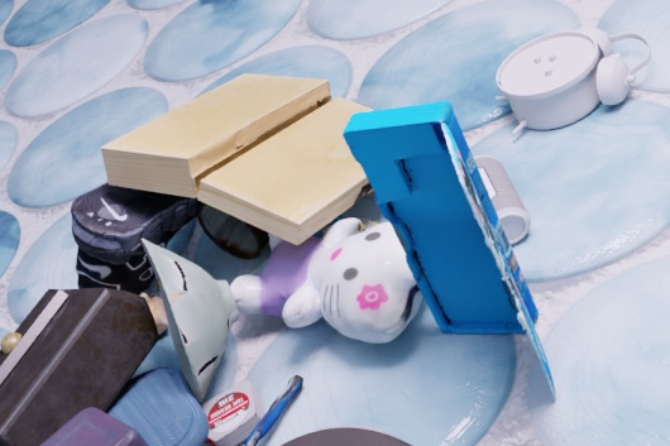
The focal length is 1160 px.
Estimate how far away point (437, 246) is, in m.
0.911
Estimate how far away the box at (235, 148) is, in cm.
122.0
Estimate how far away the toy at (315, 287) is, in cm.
112.4
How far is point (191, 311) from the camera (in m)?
1.104
